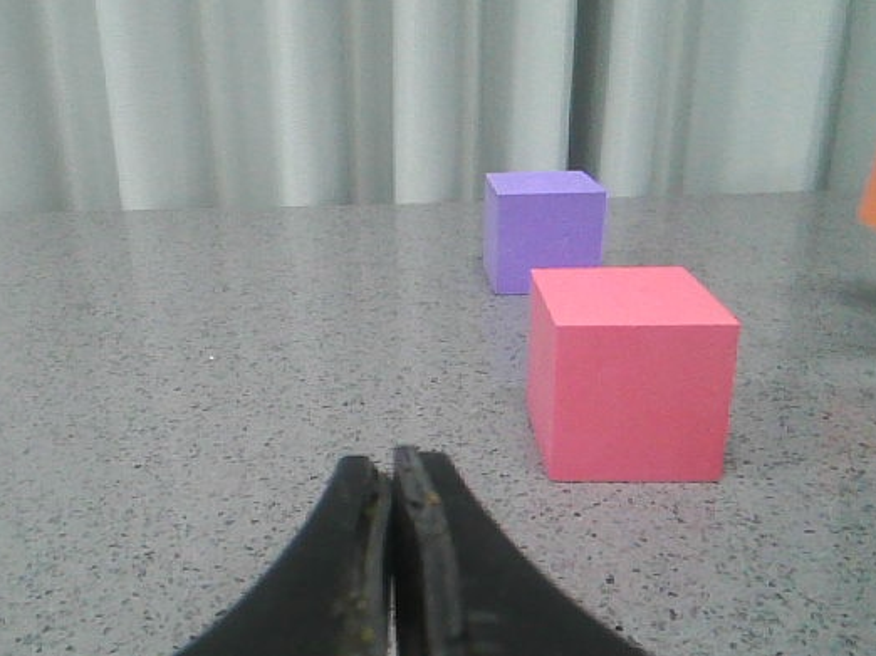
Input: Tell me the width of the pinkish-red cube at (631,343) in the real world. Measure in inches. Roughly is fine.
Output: Around 3 in, I'd say.
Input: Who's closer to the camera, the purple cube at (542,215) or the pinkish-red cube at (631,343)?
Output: The pinkish-red cube is closest.
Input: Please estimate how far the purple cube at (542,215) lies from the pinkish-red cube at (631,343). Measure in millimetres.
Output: Looks like 199 mm.
